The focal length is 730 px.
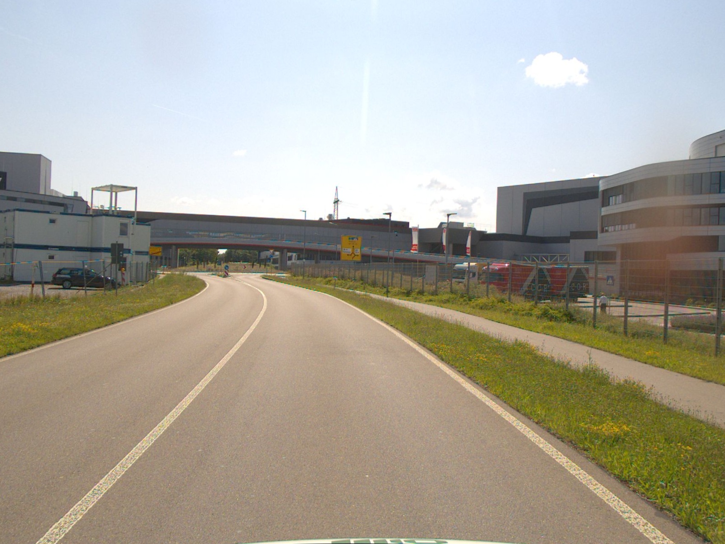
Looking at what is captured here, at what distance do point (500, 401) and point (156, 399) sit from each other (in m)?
4.08

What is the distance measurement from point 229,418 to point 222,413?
11.3 inches

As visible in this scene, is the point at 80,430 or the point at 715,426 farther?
the point at 715,426

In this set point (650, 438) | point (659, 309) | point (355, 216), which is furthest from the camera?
point (355, 216)

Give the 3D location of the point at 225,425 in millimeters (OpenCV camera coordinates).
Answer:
(-1365, 1461, 7279)

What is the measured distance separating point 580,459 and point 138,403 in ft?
16.0

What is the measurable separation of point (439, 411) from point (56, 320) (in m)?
13.9

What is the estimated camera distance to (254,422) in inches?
290

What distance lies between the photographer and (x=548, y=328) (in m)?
21.3

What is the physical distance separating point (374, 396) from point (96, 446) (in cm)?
354

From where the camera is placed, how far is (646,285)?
64.8 feet

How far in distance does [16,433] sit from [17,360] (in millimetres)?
5393

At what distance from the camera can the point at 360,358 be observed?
1258cm

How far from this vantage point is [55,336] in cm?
1497

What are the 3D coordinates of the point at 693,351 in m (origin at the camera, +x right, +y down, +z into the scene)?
(7.51, 1.72, 16.71)

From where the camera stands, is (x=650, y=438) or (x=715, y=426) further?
(x=715, y=426)

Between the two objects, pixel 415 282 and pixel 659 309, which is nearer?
pixel 659 309

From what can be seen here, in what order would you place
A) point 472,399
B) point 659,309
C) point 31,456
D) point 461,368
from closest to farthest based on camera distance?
point 31,456 < point 472,399 < point 461,368 < point 659,309

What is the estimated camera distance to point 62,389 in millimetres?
9247

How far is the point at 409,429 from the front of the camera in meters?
7.12

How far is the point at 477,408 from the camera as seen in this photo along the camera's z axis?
326 inches

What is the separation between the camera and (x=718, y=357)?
49.1ft

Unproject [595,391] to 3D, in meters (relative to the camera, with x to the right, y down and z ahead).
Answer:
(3.13, 1.52, 9.90)
